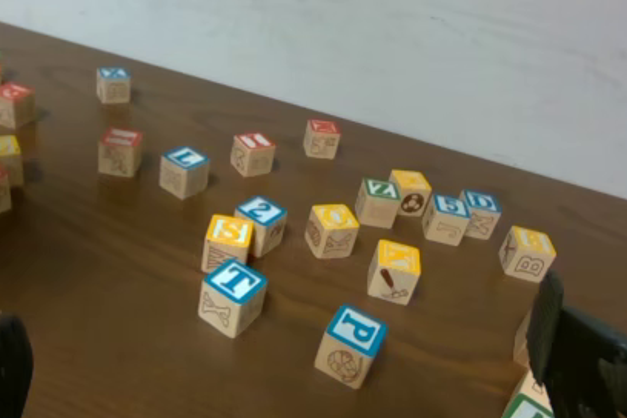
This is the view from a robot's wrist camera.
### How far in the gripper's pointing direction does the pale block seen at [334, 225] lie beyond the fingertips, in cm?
25.5 centimetres.

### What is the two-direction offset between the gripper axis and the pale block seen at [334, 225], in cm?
4.2 centimetres right; 11.9 centimetres down.

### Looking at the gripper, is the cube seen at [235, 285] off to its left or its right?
Left.

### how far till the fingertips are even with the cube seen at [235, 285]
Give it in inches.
6.9 inches.

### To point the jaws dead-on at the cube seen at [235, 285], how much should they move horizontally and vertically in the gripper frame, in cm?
2.6 centimetres left; 11.5 centimetres down.

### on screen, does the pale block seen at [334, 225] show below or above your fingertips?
Above.

